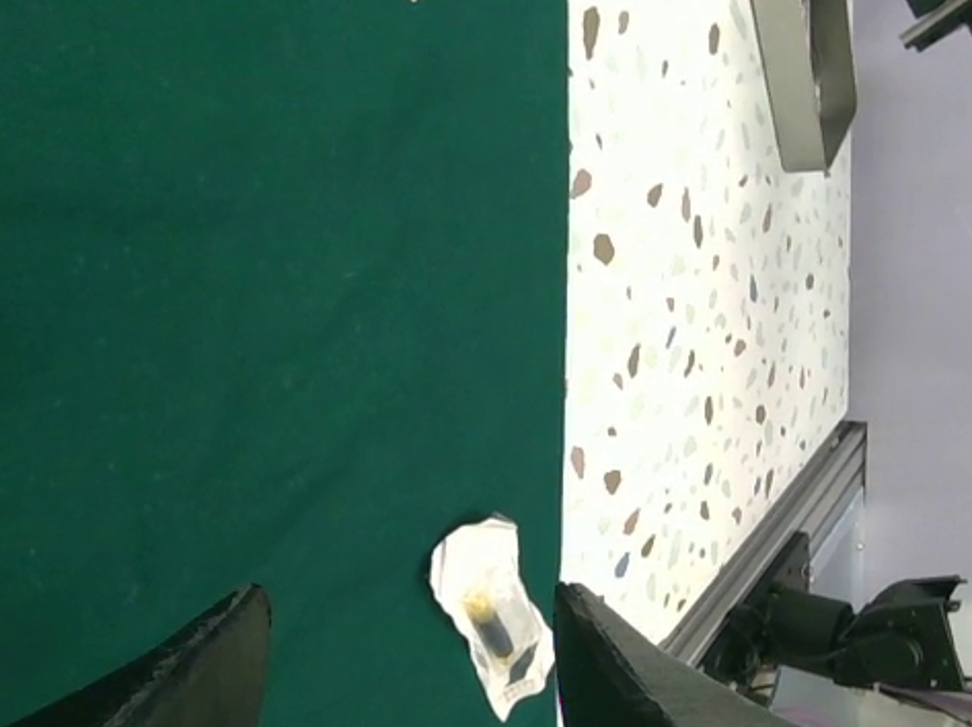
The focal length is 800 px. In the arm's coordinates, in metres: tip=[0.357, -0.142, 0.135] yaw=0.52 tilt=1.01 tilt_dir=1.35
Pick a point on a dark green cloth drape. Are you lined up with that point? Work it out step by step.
Dark green cloth drape: pixel (177, 257)
Spot straight below the gripper: (114, 496)
Gap right in the picture: about 0.023 m
Gap up in the picture: about 0.068 m
Picture right, in the arm's axes = (cos(yaw), sin(yaw)) = (cos(0.52), sin(0.52)) = (0.868, 0.497)
Picture up, in the arm's axes = (-sin(yaw), cos(yaw)) = (-0.497, 0.868)
Move = gap right * picture right + gap up * picture up = 0.023 * (0.868, 0.497) + 0.068 * (-0.497, 0.868) = (-0.014, 0.070) m
New position = tip + move = (0.357, -0.142) + (-0.014, 0.070) = (0.343, -0.072) m
Length of the move = sqrt((-0.014)^2 + 0.070^2) = 0.071 m
Lined up (within 0.02 m)? 0.071 >= 0.02, so no
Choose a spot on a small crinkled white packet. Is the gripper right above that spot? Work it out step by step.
Small crinkled white packet: pixel (477, 586)
Spot straight below the gripper: (114, 496)
Gap right in the picture: about 0.160 m
Gap up in the picture: about -0.064 m
Picture right, in the arm's axes = (cos(yaw), sin(yaw)) = (cos(0.52), sin(0.52)) = (0.868, 0.497)
Picture up, in the arm's axes = (-sin(yaw), cos(yaw)) = (-0.497, 0.868)
Move = gap right * picture right + gap up * picture up = 0.160 * (0.868, 0.497) + (-0.064) * (-0.497, 0.868) = (0.171, 0.024) m
New position = tip + move = (0.357, -0.142) + (0.171, 0.024) = (0.528, -0.118) m
Length of the move = sqrt(0.171^2 + 0.024^2) = 0.173 m
Lined up (within 0.02 m)? 0.173 >= 0.02, so no
